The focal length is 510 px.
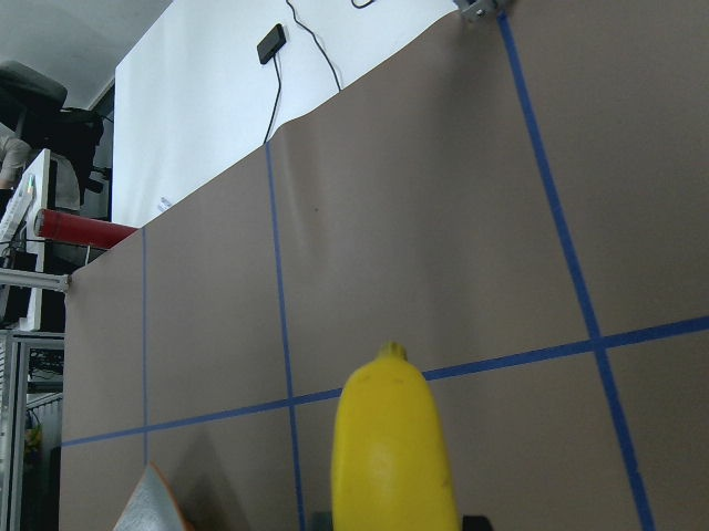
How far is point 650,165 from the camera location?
0.44 metres

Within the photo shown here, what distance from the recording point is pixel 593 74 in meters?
0.48

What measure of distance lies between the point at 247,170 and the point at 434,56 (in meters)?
0.38

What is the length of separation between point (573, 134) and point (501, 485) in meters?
0.34

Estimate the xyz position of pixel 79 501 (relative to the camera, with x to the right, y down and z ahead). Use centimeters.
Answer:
(-61.3, 53.1, 113.2)

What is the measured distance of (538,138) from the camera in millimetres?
508

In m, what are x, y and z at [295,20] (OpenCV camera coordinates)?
(-0.118, -0.482, 1.009)

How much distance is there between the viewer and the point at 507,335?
1.649 feet

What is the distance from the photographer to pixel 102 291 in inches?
47.31

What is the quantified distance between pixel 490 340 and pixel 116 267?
0.94 meters

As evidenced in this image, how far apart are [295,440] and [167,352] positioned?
0.39 metres

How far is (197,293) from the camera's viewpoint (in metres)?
0.91

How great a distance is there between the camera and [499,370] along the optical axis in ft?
1.65

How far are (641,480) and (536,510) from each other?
9.8 centimetres

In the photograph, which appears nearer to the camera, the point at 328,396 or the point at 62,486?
the point at 328,396

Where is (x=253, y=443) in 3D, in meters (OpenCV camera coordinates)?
(-0.149, 0.263, 0.748)

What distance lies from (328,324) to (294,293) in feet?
0.28

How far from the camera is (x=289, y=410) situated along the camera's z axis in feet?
2.31

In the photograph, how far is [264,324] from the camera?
0.77m

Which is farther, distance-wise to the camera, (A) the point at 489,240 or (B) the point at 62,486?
(B) the point at 62,486

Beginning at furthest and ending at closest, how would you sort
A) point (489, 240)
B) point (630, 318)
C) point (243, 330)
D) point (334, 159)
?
point (243, 330), point (334, 159), point (489, 240), point (630, 318)

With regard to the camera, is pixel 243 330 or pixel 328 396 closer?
pixel 328 396

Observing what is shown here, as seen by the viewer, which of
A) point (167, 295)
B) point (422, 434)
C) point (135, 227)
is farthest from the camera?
point (135, 227)
